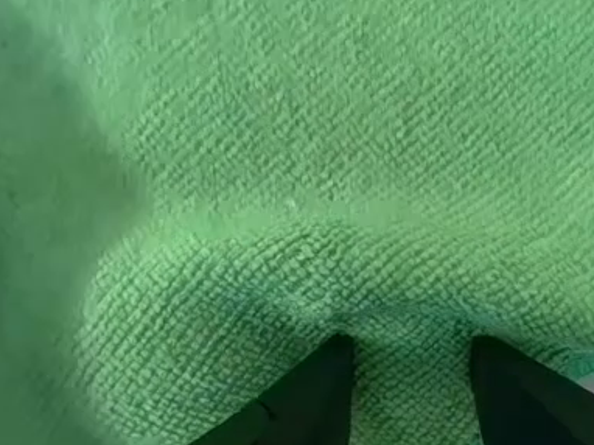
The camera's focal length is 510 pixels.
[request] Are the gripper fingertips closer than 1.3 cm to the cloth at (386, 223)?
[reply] no
